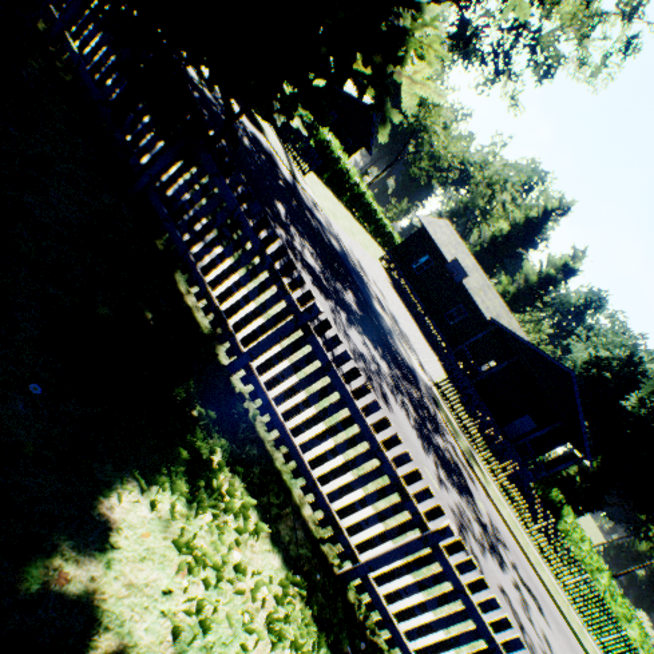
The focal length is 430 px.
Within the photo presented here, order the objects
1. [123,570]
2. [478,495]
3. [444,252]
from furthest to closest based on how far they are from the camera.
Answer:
[444,252], [478,495], [123,570]

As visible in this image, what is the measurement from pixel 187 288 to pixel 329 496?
9.46 feet

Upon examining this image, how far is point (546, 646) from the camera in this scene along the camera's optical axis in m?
9.79

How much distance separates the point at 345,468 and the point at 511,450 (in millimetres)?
27997

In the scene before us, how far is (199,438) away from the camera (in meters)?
3.59

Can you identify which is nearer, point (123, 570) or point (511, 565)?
point (123, 570)

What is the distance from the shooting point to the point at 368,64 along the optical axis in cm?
490

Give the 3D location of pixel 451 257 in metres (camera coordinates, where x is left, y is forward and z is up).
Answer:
(-9.93, 35.18, 5.44)

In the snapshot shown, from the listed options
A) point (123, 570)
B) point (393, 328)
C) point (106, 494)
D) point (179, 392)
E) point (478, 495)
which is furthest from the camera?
point (393, 328)

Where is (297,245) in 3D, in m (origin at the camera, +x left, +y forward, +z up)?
(0.82, 11.99, 2.20)

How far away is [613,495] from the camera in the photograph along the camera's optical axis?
77718 mm

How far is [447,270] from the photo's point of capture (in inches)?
1394

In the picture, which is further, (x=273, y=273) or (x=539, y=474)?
(x=539, y=474)

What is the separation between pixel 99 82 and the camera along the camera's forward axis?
5.61 m

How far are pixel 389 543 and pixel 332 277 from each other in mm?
9315

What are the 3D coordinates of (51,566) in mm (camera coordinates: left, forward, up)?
(1430, 2085, -1242)

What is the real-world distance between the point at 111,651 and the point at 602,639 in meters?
22.2

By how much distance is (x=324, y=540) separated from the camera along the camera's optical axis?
4.29 metres

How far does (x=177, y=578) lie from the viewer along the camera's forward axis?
104 inches

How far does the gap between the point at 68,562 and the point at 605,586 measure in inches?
1142

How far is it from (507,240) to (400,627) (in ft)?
218

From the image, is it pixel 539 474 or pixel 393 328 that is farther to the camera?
pixel 539 474

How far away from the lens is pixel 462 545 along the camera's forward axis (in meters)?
3.92
